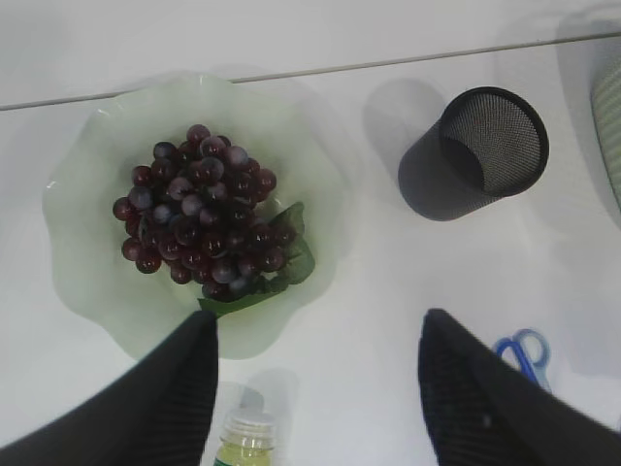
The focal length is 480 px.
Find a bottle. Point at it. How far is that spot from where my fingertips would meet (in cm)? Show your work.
Where the fingertips would meet: at (319, 343), depth ≈ 12.0 cm
Bottle: at (246, 437), depth ≈ 33.9 cm
Forward = object depth − fingertip depth = 33.9 − 12.0 = 21.9 cm
Right of the fingertips ≈ -4.7 cm
Down from the fingertips ≈ 12.3 cm
Total distance = √(forward² + right² + down²) = √(21.9² + (-4.7)² + 12.3²) = 25.6 cm
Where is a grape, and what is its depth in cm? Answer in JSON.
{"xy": [123, 211], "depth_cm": 36.5}
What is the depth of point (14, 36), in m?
0.417
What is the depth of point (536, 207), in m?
0.452
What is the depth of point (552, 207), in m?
0.454
